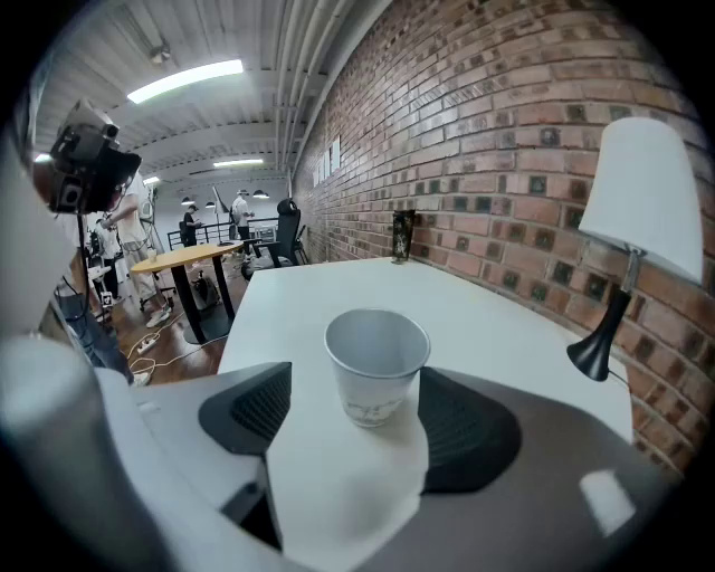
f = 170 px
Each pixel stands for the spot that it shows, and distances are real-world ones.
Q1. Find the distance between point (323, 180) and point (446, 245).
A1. 171.9 cm

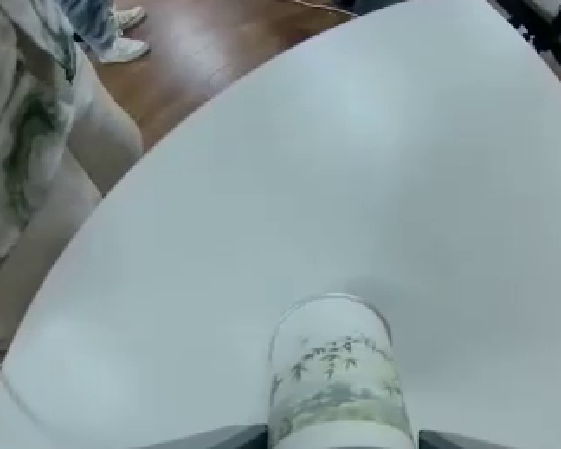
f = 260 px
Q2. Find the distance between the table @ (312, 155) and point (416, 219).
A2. 8.5 cm

